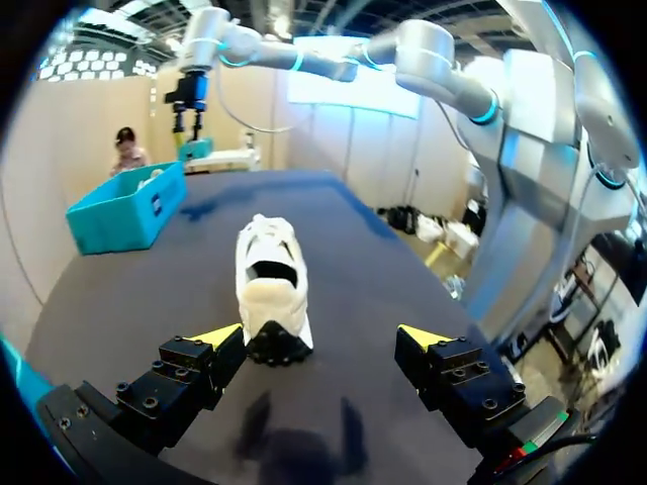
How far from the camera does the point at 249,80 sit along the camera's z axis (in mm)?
1582

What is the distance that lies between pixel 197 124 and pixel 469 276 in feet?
3.353

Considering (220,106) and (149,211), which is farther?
(220,106)

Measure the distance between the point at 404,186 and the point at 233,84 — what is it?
7.461ft

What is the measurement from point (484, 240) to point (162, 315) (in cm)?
89.6

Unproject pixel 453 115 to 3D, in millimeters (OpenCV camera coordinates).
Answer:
(1591, -1592, 1847)

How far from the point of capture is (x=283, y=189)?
0.777 meters

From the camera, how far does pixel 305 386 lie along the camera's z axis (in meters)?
0.215

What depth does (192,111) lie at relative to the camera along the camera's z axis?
67.36 inches

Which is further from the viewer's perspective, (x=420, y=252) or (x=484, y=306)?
(x=420, y=252)

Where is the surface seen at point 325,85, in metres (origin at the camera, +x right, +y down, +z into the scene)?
(0.028, -1.287, 1.340)

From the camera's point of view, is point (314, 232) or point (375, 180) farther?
point (375, 180)

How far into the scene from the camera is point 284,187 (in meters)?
0.795

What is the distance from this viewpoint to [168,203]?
1.670ft

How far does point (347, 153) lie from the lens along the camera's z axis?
2119 millimetres

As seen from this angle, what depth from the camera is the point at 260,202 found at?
65.1 centimetres

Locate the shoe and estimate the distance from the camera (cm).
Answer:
[271, 288], 19.0 cm

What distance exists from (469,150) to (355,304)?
57.8cm
